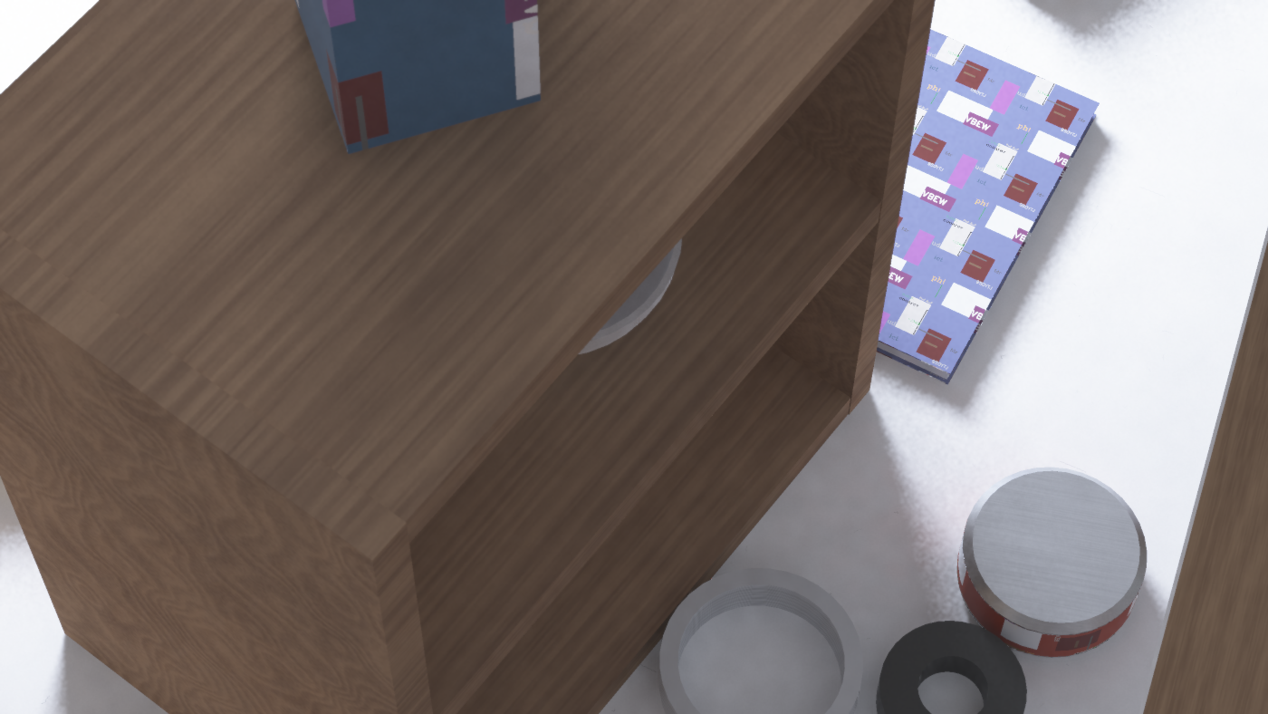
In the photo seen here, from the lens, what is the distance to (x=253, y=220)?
103.8 centimetres

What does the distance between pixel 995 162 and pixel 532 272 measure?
0.510 m

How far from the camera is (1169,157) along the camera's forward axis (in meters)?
1.501

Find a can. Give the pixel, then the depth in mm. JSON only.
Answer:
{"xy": [1051, 562], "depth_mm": 1354}

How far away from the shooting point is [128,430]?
1.051 m

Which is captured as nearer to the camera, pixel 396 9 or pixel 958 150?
pixel 396 9

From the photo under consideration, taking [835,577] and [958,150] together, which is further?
[958,150]

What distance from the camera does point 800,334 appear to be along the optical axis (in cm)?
139.9

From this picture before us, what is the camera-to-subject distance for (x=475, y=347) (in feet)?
3.327

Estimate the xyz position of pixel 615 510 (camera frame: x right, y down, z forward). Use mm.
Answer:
(-7, 62, 1185)

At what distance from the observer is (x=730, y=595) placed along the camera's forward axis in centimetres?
136.5

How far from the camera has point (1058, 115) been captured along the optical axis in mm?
1498

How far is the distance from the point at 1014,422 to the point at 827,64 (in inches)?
15.30

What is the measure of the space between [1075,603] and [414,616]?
409 mm

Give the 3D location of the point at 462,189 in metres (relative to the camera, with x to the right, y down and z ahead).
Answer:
(-0.061, -0.059, 1.044)

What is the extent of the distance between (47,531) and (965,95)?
1.748ft

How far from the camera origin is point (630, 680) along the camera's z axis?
1.362 meters

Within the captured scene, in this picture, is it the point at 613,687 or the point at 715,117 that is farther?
the point at 613,687
